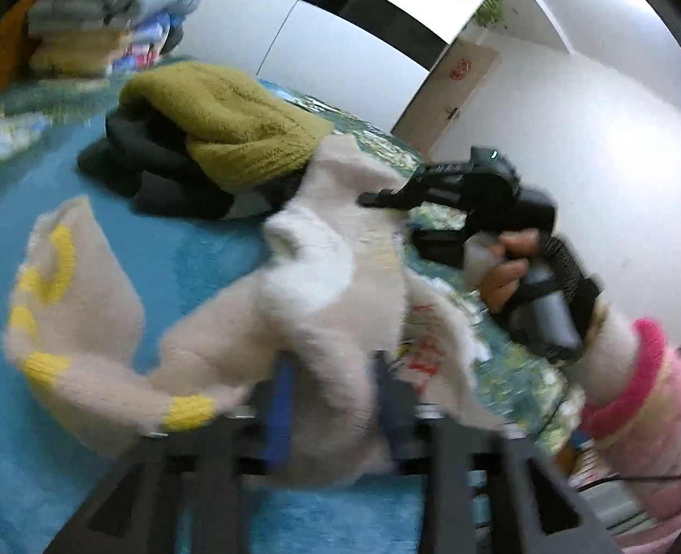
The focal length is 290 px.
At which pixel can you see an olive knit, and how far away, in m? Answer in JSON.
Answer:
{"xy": [230, 116], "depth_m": 0.264}

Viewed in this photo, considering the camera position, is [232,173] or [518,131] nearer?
[232,173]

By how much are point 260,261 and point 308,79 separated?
171.8 cm

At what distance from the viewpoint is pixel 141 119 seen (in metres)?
0.241

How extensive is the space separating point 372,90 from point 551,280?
6.397 ft

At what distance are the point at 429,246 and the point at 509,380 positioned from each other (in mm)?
292

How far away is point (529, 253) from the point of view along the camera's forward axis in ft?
0.651

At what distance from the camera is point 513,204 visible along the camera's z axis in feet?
0.675

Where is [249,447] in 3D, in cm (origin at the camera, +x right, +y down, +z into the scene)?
(-2.4, 4.5, 6.3)

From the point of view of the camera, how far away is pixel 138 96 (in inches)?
8.99

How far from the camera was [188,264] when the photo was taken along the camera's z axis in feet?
0.800

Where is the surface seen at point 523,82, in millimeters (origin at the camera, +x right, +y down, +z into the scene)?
(1883, -1987, 1931)

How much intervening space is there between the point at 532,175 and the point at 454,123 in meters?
1.210

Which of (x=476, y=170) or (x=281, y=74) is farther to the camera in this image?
(x=281, y=74)

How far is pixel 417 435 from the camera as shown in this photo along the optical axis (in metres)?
0.070

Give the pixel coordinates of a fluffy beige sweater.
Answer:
(313, 292)

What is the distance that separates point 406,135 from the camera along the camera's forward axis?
3.353m

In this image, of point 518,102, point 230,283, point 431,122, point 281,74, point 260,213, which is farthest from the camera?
point 431,122

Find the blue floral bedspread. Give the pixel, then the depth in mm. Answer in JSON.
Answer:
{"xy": [179, 255], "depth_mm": 245}

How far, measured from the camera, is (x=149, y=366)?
0.162 m
